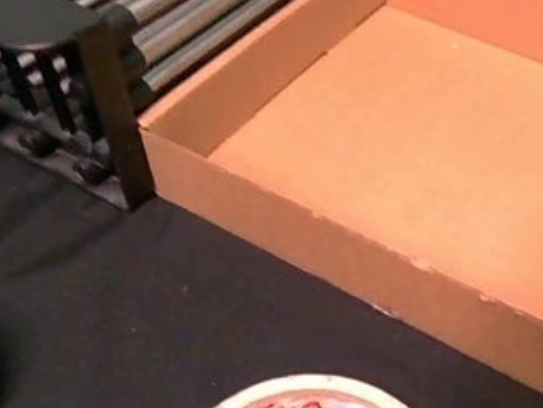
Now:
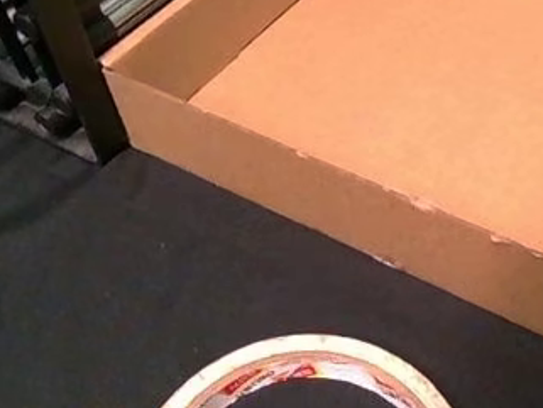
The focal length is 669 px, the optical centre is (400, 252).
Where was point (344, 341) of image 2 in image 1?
[347, 381]
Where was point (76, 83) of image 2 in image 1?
[117, 141]
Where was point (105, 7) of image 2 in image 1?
[147, 75]
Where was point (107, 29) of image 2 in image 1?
[146, 93]
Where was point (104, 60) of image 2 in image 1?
[141, 120]
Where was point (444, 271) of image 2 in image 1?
[436, 323]
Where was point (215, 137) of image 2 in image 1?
[238, 195]
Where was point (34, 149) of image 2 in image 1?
[69, 194]
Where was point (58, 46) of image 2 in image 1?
[106, 110]
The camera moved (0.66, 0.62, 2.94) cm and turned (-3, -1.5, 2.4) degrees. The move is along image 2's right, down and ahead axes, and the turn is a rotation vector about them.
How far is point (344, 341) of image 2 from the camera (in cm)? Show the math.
In image 1: (347, 381)
Lens distortion: small
Without the rotation = (347, 381) rotated by (3, 1.5, -2.4) degrees = (370, 347)
Parallax in x = 370 − 344 = 26 px
Pixels from centre = 370 − 400 = -30 px
Depth = (focal length × move right − pixels from centre × move ahead) / parallax = (669 × 0.66 − (-30) × 2.94) / 26 = (441.54 − (-88.2)) / 26 = 529.74 / 26 = 20.4 cm
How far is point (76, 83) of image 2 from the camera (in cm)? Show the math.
In image 1: (117, 141)
Lens distortion: small
Without the rotation = (117, 141) rotated by (3, 1.5, -2.4) degrees = (130, 118)
Parallax in x = 130 − 76 = 54 px
Pixels from centre = 130 − 400 = -270 px
Depth = (focal length × move right − pixels from centre × move ahead) / parallax = (669 × 0.66 − (-270) × 2.94) / 54 = (441.54 − (-793.8)) / 54 = 1235.34 / 54 = 22.9 cm
